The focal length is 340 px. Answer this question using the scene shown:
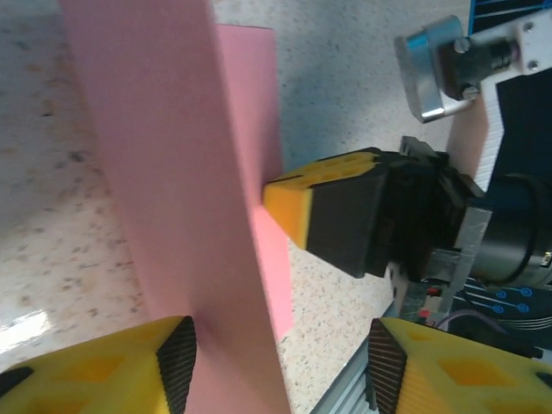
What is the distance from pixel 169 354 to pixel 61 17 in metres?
0.111

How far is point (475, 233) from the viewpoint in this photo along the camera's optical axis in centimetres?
13.6

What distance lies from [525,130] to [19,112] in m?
0.680

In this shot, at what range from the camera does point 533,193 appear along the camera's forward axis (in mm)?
164

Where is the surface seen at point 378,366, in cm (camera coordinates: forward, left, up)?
(8.8, -2.6, -4.1)

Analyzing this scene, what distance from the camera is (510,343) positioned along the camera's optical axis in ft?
1.247

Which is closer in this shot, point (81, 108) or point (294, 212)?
point (81, 108)

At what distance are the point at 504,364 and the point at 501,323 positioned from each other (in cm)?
75.8

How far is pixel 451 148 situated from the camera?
0.594ft

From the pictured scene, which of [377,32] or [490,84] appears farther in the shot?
[377,32]

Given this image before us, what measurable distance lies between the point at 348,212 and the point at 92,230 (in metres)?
0.113

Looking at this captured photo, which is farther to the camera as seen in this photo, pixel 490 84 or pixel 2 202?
pixel 490 84

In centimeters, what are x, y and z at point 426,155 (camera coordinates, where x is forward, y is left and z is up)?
(18.2, -8.1, 2.8)

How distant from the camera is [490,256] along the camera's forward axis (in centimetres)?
16.3

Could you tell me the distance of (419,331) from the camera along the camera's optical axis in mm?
78

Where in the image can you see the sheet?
(172, 173)

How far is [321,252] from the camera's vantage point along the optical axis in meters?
0.181

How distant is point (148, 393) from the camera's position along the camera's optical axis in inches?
2.57
